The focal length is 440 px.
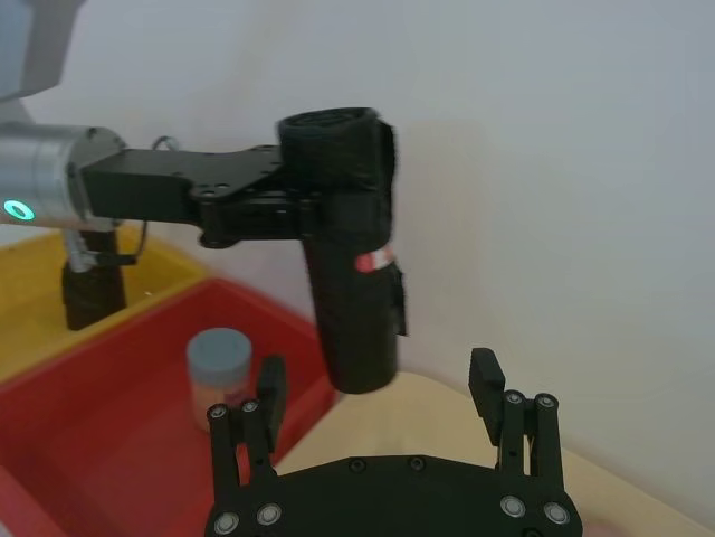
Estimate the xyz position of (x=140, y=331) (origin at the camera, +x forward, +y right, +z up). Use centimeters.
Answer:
(39.0, -19.6, -5.7)

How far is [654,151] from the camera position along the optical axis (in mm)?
239

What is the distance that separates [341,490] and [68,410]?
34.3 centimetres

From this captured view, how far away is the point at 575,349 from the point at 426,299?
115 mm

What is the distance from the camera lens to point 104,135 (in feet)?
0.793

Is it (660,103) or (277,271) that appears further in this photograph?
(277,271)

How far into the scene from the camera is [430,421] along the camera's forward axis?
14.11 inches

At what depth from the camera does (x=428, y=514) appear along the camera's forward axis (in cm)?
10.1

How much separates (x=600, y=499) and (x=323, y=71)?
369 millimetres

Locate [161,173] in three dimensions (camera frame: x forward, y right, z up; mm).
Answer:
(214, -97, 46)

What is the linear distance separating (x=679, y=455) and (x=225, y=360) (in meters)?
0.327

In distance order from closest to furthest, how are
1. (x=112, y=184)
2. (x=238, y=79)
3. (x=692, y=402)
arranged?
1. (x=112, y=184)
2. (x=692, y=402)
3. (x=238, y=79)

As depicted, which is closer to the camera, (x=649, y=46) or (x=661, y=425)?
(x=649, y=46)

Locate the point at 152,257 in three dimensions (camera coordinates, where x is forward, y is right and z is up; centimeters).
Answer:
(49.4, -23.4, 1.2)

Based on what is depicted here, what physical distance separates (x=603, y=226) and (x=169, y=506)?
0.356 metres

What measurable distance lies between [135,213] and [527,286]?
0.822 feet

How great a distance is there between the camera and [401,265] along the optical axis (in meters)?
0.359

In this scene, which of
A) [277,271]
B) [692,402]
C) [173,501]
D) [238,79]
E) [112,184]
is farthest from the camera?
[277,271]

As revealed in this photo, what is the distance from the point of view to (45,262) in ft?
1.557

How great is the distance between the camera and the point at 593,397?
309 mm

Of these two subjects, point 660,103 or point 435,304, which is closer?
point 660,103

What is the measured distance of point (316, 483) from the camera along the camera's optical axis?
0.108 meters

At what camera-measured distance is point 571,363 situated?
0.309 m
